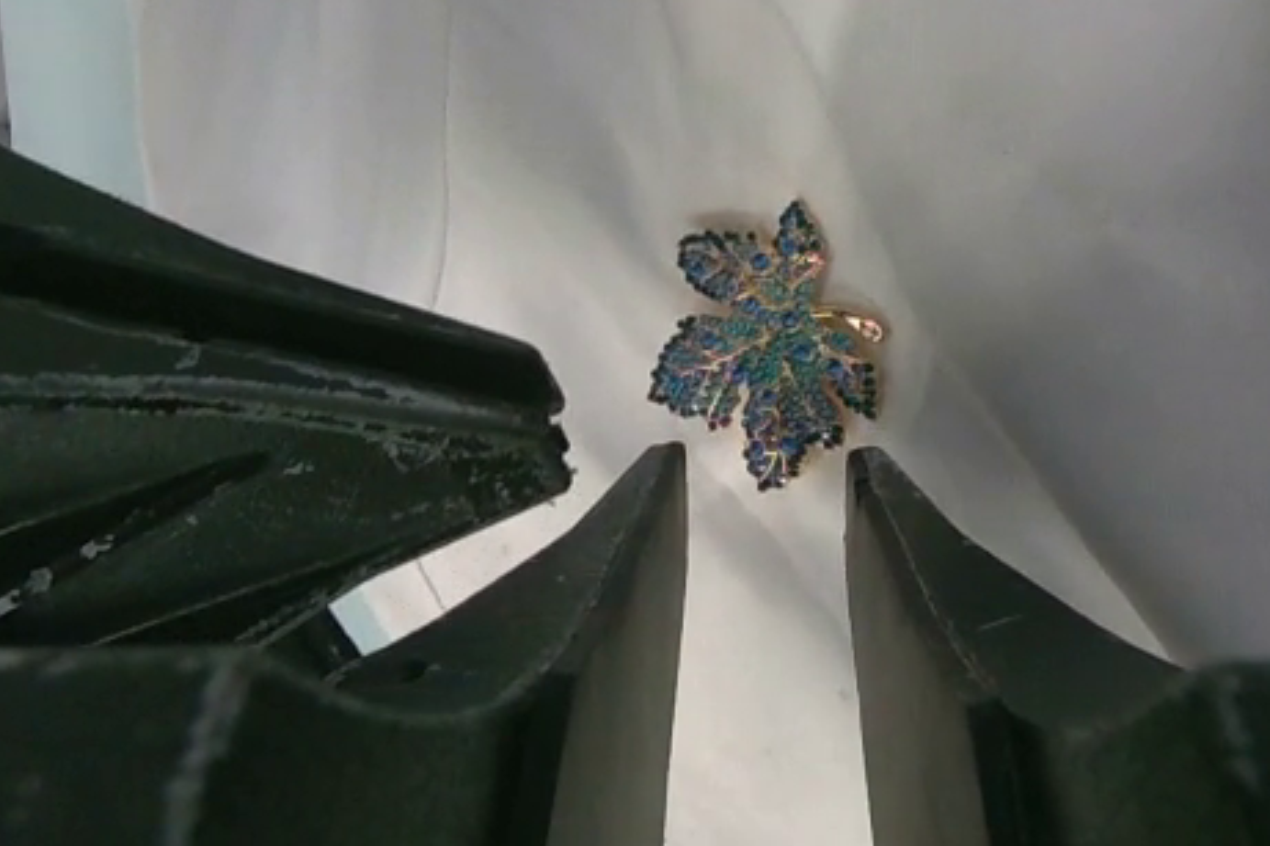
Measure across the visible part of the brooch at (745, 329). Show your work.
True size ≈ 3.8 cm
Endpoints: (686, 237), (820, 445)
Apparent size = √((820 − 686)² + (445 − 237)²) = 247 px
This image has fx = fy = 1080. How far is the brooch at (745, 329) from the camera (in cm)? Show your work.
Distance from the camera = focal length × true size ÷ apparent size = 1080 × 3.8 ÷ 247 = 16.6 cm
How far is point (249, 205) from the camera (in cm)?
25.6
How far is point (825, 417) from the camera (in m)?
0.15
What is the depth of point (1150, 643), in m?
0.13
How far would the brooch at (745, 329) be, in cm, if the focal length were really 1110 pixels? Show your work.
Distance from the camera = focal length × true size ÷ apparent size = 1110 × 3.8 ÷ 247 = 17.1 cm
